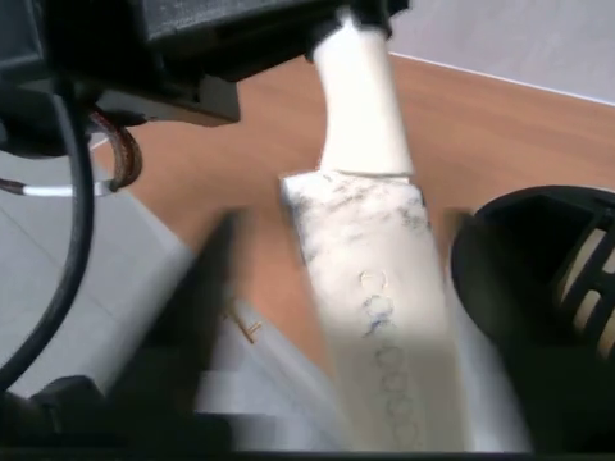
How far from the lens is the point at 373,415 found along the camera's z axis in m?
0.140

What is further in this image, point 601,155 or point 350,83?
point 601,155

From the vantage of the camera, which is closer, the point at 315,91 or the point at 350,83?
the point at 350,83

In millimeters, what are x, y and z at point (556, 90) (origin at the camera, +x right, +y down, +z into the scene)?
(414, -234, 675)

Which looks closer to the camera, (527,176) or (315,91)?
(527,176)

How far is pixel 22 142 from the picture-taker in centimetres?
17.5

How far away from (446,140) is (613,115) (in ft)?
0.800

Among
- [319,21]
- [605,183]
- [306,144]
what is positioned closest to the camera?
[319,21]

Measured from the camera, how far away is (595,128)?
59.6 centimetres

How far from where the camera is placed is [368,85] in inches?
5.10

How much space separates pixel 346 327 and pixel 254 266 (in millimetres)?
437

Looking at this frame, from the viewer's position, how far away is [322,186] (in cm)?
13.8

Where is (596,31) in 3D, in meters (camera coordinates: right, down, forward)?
(0.415, -0.286, 0.580)

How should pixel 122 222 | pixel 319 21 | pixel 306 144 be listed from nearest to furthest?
pixel 319 21
pixel 306 144
pixel 122 222

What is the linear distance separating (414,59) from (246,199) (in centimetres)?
47.7

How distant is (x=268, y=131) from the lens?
80.3cm

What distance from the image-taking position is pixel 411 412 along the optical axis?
0.137 m

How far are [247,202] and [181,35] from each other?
1.787 ft

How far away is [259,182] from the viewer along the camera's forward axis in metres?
0.696

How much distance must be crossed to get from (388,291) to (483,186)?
49.1cm

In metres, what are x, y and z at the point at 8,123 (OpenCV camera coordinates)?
(-0.121, -0.043, 0.169)

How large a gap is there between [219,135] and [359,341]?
75.7 centimetres

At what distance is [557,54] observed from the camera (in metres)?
0.638
